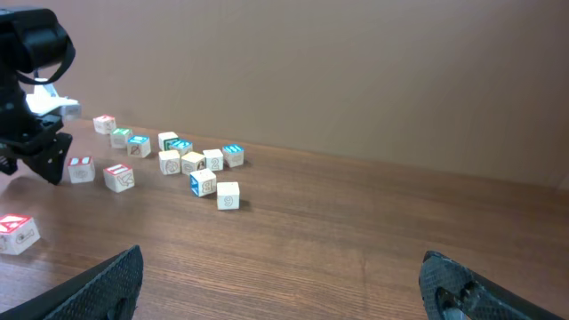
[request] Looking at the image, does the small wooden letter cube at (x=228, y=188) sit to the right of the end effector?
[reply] Nope
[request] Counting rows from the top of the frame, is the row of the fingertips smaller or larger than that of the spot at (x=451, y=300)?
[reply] Smaller
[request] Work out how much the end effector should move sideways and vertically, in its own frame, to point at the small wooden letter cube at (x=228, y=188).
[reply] Left: 0.079 m and down: 0.140 m
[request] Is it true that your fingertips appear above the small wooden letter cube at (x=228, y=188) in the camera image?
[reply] Nope
